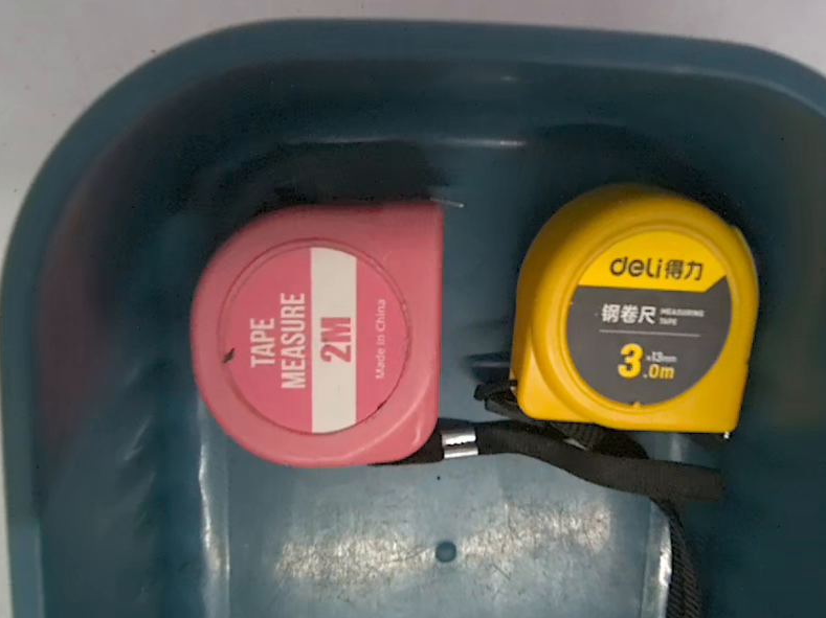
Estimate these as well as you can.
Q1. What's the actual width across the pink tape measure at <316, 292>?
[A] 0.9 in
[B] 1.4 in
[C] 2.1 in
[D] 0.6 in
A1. C

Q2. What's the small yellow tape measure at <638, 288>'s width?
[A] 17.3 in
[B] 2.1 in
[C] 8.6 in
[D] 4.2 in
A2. B

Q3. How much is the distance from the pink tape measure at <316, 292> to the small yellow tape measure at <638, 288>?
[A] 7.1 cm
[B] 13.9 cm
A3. A

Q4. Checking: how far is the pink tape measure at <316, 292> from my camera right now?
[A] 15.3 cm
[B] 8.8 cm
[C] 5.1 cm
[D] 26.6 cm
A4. A

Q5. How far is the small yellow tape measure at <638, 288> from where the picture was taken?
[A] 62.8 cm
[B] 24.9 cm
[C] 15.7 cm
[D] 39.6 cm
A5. C

